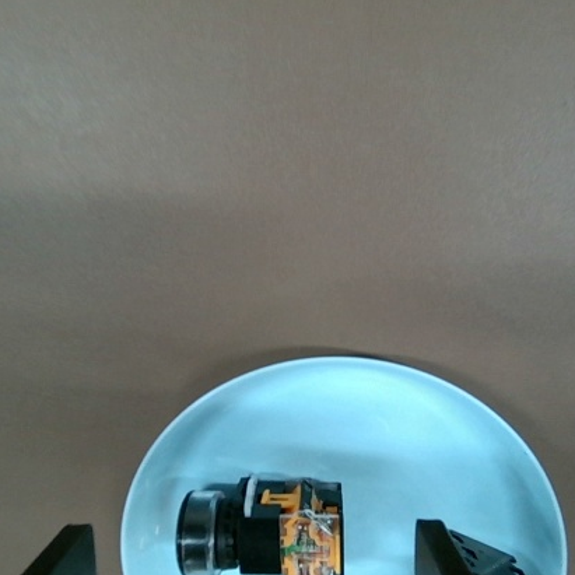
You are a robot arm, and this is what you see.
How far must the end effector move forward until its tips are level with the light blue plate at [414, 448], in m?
Close to 0.065 metres.

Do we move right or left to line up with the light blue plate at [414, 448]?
Right, as far as I can tell.

